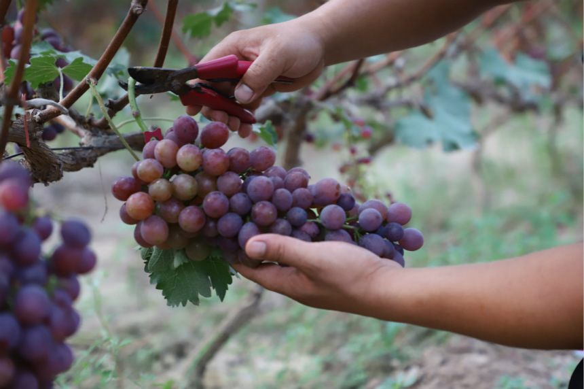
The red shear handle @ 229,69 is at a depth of 23 inches.
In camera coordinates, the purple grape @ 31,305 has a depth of 15 inches.
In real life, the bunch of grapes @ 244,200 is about 9 inches long.
